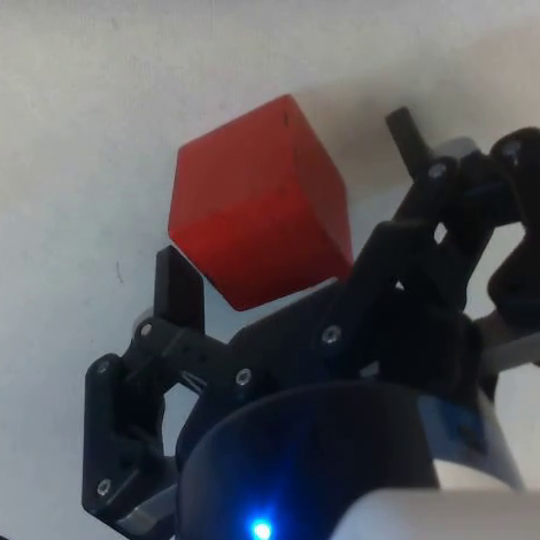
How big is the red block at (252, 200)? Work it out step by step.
Actual size ≈ 6.7 cm
Endpoints: (217, 130), (297, 290)
Size in the image = √((297 - 217)² + (290 - 130)²) = 179 px
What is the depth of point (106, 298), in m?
0.344
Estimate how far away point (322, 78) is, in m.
0.246
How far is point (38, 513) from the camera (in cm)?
53.6
